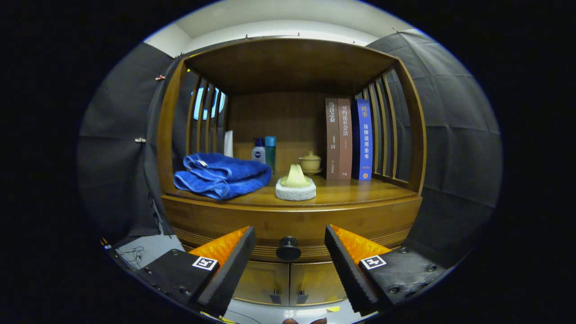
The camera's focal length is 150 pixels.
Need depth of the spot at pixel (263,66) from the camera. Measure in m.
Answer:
0.313 m
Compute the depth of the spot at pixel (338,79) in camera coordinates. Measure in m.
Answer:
0.385 m
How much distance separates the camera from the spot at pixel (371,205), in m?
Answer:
0.211 m
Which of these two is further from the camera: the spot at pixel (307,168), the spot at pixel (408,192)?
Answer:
The spot at pixel (307,168)
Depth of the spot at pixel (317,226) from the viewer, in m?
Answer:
0.215 m
